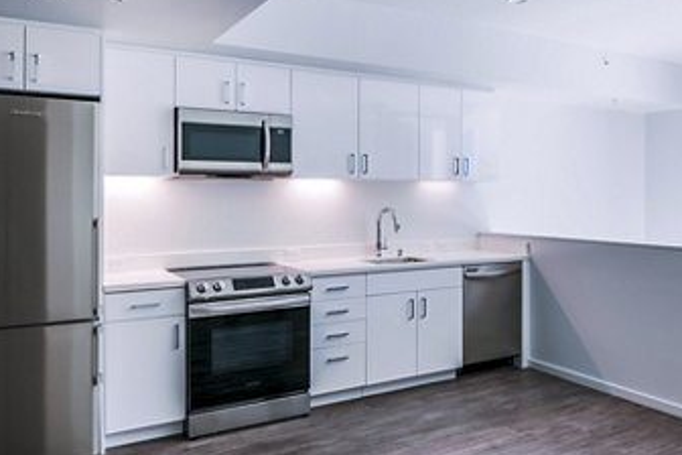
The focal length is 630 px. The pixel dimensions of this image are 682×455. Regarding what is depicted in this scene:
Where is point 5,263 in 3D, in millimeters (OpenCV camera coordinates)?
(-1667, 174, 3272)

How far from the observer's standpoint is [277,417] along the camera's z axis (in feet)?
13.1

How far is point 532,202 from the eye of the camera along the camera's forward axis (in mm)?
5948

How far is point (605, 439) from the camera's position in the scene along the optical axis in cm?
353

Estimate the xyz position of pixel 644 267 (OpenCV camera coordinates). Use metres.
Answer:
(2.05, 0.27, 4.07)

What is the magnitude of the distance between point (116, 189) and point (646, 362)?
367cm

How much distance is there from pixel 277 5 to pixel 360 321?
216 cm

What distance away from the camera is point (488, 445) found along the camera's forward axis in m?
3.51

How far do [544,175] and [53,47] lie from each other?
4408mm

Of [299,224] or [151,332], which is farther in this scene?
[299,224]

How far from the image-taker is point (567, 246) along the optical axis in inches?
184

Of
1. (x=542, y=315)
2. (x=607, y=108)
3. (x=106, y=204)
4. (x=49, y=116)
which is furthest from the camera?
(x=607, y=108)

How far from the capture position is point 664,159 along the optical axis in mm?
6373

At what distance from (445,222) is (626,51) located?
2256mm

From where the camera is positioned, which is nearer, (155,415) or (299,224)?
(155,415)

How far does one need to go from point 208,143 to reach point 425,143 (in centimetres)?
174

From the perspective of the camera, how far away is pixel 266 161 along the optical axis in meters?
4.15

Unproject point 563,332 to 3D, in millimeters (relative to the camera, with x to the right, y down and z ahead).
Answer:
(1722, 805, 4723)

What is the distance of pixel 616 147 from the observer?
647 centimetres

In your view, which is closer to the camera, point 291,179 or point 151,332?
point 151,332

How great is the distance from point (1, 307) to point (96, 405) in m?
0.72

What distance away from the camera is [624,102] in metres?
5.77

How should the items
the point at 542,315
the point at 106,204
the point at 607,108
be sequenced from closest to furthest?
the point at 106,204
the point at 542,315
the point at 607,108
